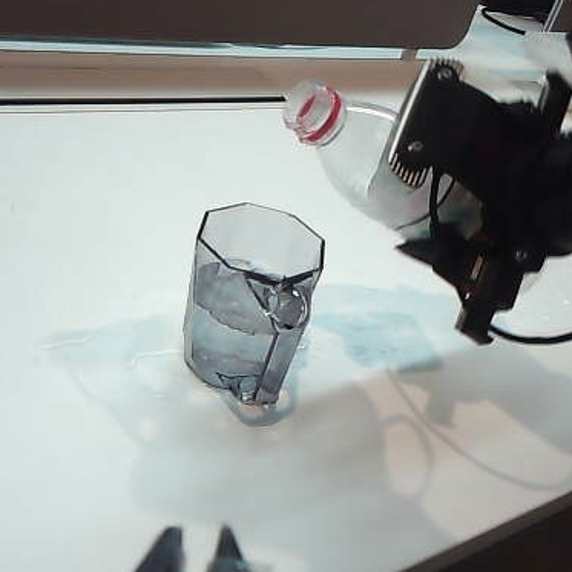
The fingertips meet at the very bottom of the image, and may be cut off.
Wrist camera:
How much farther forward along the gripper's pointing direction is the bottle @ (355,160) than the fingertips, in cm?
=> 33.3 centimeters
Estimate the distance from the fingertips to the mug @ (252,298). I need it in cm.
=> 30.7 centimeters
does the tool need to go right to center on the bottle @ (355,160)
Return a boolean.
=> true
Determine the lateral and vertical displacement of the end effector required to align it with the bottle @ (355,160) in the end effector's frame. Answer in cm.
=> right by 5.8 centimeters and down by 6.1 centimeters
